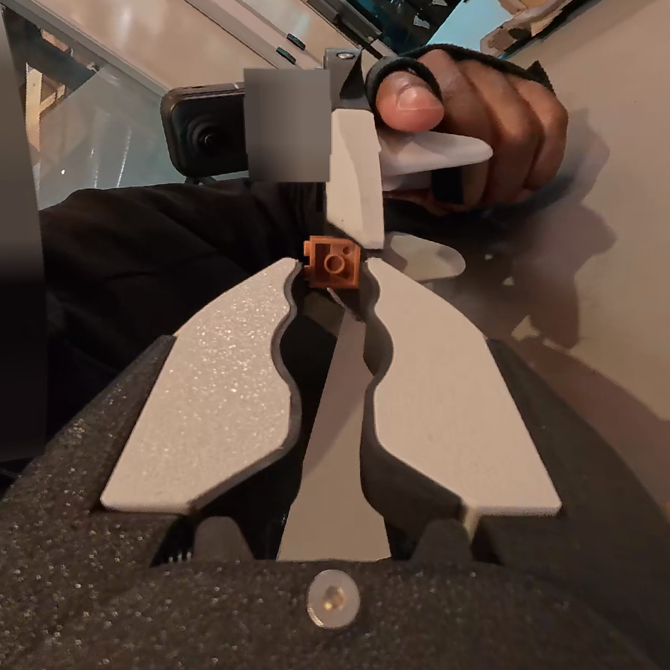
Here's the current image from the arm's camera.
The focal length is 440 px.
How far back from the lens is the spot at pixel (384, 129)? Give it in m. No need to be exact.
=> 0.16 meters.
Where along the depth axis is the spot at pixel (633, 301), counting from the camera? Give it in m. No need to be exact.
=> 0.16 meters.
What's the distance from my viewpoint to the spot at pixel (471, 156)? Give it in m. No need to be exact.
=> 0.15 meters.
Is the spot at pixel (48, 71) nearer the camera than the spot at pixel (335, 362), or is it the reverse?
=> The spot at pixel (335, 362).
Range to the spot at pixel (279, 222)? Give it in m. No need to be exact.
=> 0.44 meters.
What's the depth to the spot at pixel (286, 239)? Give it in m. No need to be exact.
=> 0.44 meters.
